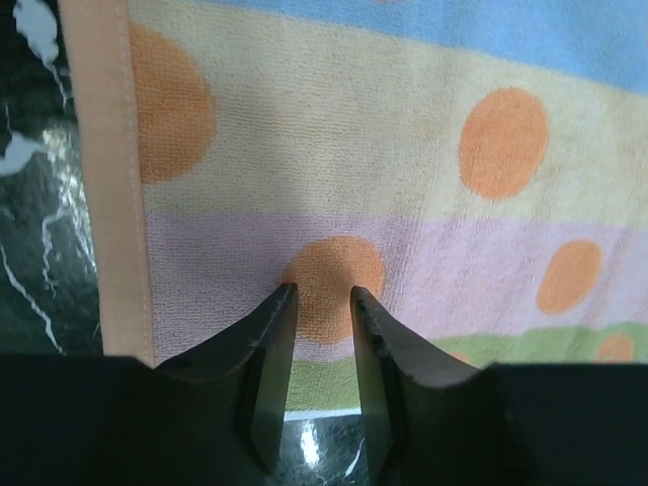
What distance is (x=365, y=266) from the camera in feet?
0.516

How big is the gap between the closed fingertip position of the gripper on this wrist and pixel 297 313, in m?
0.012

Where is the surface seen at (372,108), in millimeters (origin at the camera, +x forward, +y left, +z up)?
(132, -16, 46)

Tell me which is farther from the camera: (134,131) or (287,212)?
(287,212)

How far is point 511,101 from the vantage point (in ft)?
0.483

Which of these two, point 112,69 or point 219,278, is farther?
point 219,278

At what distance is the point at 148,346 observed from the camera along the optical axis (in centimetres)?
13.9

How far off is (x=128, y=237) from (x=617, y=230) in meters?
0.224

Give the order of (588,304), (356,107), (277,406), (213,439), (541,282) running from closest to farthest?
(213,439), (277,406), (356,107), (541,282), (588,304)

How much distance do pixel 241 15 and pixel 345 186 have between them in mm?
62

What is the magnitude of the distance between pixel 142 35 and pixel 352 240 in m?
0.092

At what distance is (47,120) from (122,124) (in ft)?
0.060

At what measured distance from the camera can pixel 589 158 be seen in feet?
0.567

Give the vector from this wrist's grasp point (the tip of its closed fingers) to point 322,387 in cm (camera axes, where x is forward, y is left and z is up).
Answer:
(2.8, -0.1, -4.4)

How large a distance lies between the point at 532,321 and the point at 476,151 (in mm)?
107

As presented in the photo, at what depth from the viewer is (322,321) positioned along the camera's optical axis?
161mm

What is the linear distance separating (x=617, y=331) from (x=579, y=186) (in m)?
0.121

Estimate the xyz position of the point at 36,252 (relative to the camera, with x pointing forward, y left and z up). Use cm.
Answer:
(11.6, 8.6, -0.2)

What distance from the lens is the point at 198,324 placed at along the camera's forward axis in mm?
143

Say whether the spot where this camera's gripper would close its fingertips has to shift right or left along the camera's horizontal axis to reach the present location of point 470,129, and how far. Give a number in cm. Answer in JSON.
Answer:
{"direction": "right", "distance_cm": 5.6}

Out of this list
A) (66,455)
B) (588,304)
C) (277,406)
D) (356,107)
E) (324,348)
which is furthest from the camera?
(588,304)

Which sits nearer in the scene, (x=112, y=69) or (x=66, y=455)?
(x=66, y=455)

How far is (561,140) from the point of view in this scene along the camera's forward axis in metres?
0.163

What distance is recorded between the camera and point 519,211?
17.1 centimetres

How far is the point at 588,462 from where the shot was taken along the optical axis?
2.9cm

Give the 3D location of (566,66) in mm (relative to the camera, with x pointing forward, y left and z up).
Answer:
(149, -92, 69)

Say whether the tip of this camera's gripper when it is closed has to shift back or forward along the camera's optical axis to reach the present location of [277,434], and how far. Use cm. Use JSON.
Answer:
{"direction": "back", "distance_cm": 4.4}
